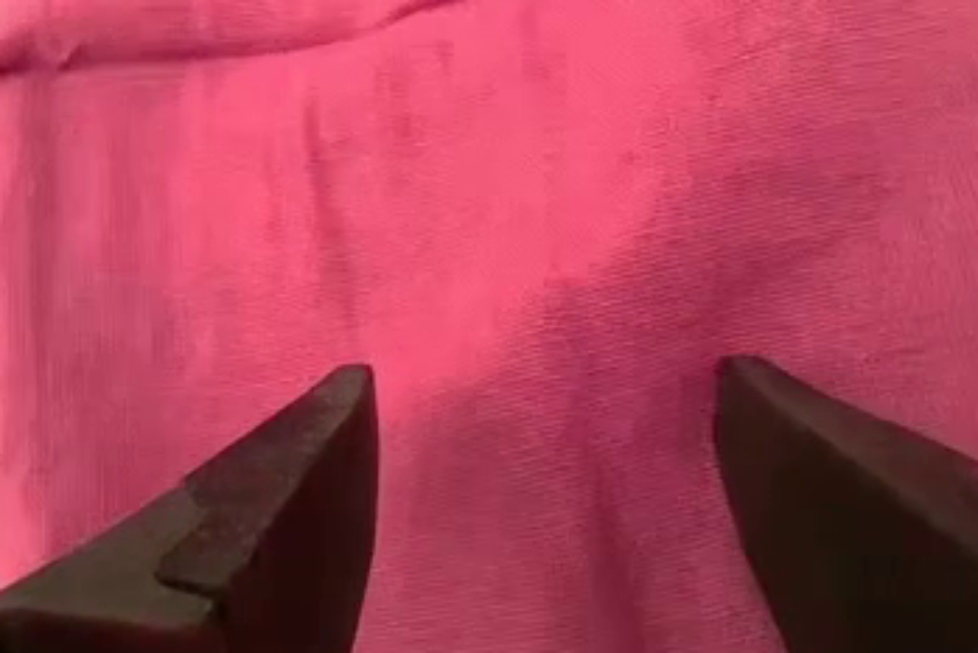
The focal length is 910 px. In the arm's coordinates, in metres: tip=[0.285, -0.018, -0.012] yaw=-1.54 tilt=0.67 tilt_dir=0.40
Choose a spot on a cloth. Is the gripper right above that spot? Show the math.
Cloth: at (539, 71)
Where the gripper would land: (552, 424)
Gap right in the image ≈ -0.001 m
Gap up in the image ≈ 0.048 m
Image right, in the arm's axes = (cos(yaw), sin(yaw)) = (cos(-1.54), sin(-1.54)) = (0.031, -1.000)
Image up, in the arm's axes = (-sin(yaw), cos(yaw)) = (1.000, 0.031)
Move = gap right × image right + gap up × image up = -0.001 × (0.031, -1.000) + 0.048 × (1.000, 0.031) = (0.048, 0.002) m
New position = tip + move = (0.285, -0.018) + (0.048, 0.002) = (0.333, -0.016) m
Length of the move = √(0.048² + 0.002²) = 0.048 m
Lined up (within 0.02 m)? 0.048 ≥ 0.02, so no
